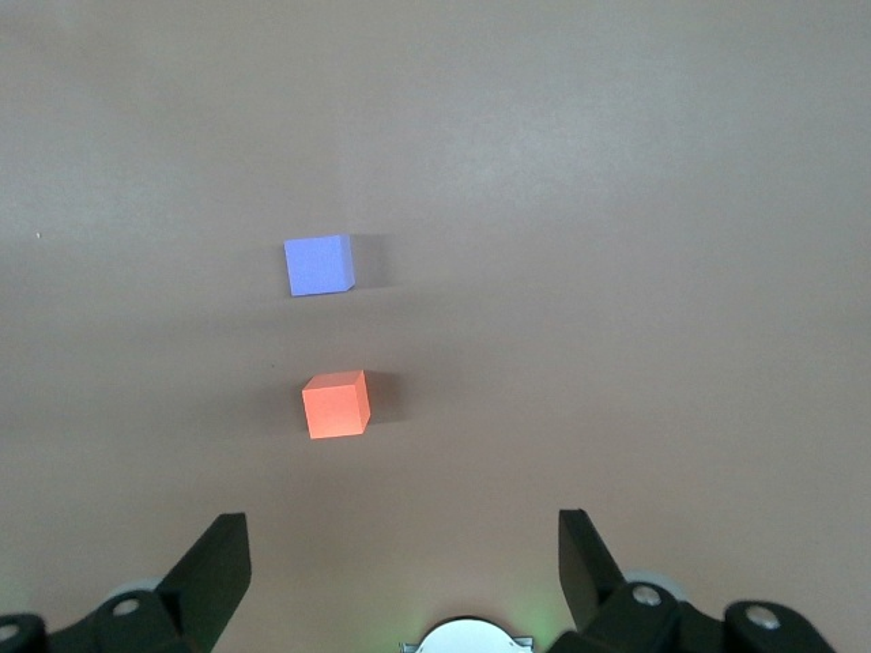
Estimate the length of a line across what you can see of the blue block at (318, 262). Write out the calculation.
Physical span ≈ 5.9 cm
Endpoints: (316, 237), (322, 292)
Span in pixels = √((322 - 316)² + (292 - 237)²) = 55 px
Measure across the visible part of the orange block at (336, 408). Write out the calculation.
Physical span ≈ 7.6 cm
Endpoints: (332, 373), (340, 436)
Span in pixels = √((340 - 332)² + (436 - 373)²) = 64 px
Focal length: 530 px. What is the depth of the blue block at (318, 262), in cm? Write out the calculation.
Distance from the camera = focal length · physical span / span in pixels = 530 · 5.9 / 55 = 56.9 cm
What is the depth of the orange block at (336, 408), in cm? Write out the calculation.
Distance from the camera = focal length · physical span / span in pixels = 530 · 7.6 / 64 = 62.9 cm
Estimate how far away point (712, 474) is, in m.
0.664
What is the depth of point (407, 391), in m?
0.652
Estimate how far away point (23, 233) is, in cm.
62.1
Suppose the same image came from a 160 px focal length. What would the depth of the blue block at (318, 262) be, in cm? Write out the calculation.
Distance from the camera = focal length · physical span / span in pixels = 160 · 5.9 / 55 = 17.2 cm
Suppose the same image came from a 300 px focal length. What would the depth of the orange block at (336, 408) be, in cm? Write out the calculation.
Distance from the camera = focal length · physical span / span in pixels = 300 · 7.6 / 64 = 35.6 cm
